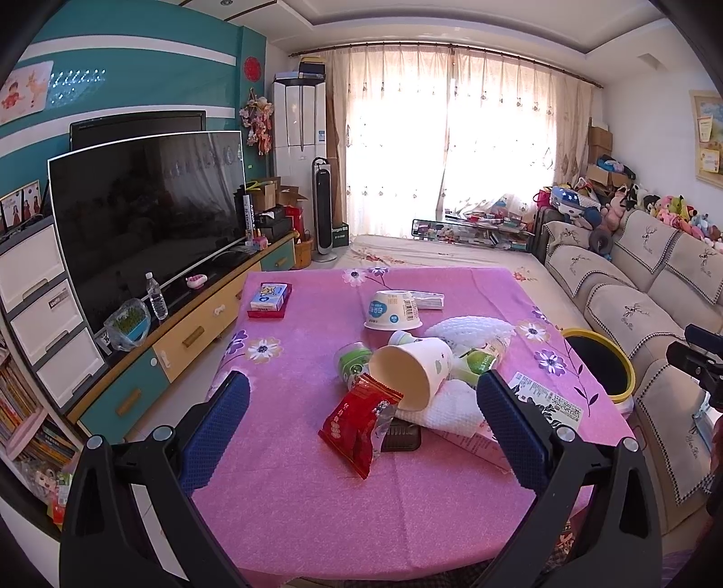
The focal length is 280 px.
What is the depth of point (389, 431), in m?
0.264
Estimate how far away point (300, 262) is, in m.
2.412
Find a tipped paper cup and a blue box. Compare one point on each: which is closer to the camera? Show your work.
Tipped paper cup: at (414, 370), depth ≈ 26.0 cm
Blue box: at (269, 298), depth ≈ 49.7 cm
Compare the depths: 26.0 < 49.7
Answer: tipped paper cup
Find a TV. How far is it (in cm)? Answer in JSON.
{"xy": [149, 212], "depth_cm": 113.9}
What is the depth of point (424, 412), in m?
0.264
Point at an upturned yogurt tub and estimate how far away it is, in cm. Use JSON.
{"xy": [392, 310], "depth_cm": 40.9}
